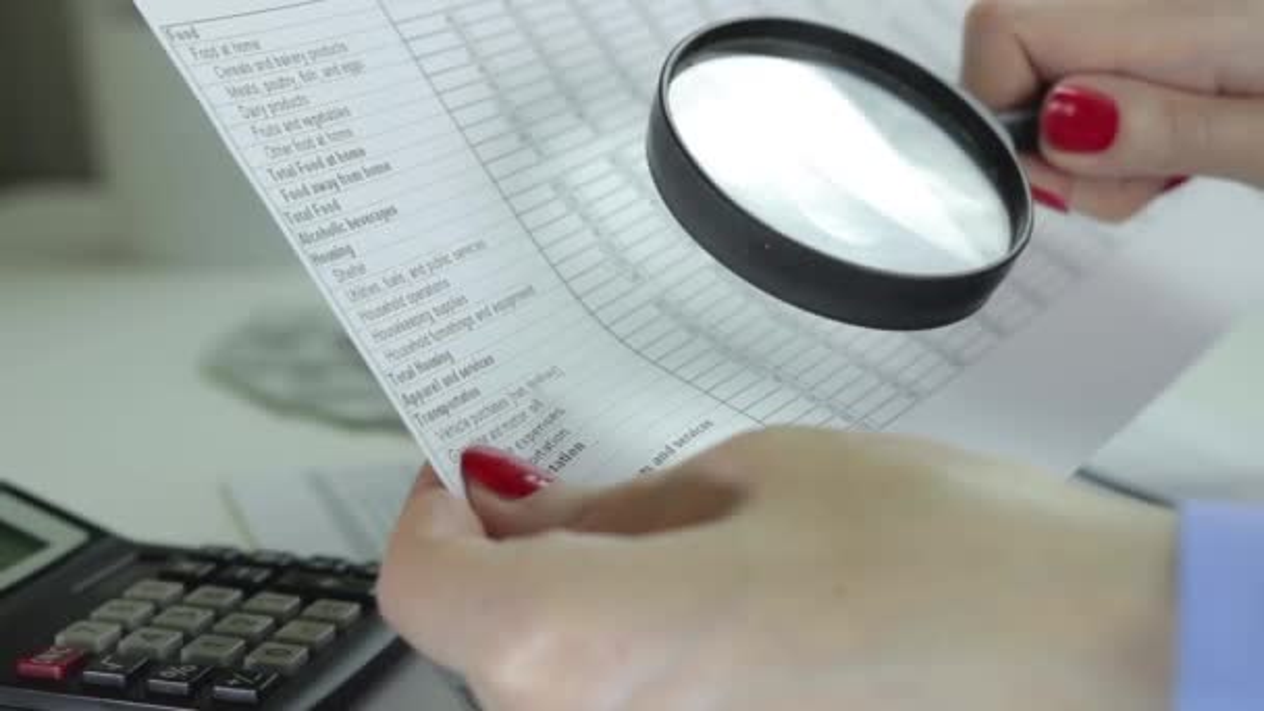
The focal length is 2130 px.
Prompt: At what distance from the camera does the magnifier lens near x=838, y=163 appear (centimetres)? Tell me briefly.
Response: The depth of the magnifier lens near x=838, y=163 is 43.8 centimetres.

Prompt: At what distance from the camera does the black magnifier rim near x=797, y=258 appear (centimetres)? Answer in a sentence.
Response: The depth of the black magnifier rim near x=797, y=258 is 38.9 centimetres.

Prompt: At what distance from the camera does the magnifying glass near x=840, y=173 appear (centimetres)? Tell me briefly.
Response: The depth of the magnifying glass near x=840, y=173 is 43.6 centimetres.

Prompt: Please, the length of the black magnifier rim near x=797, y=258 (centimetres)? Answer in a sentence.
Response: The length of the black magnifier rim near x=797, y=258 is about 7.4 centimetres.

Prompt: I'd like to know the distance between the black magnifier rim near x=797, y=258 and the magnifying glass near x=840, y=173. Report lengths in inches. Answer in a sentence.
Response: The actual distance between the black magnifier rim near x=797, y=258 and the magnifying glass near x=840, y=173 is close to 2.0 inches.

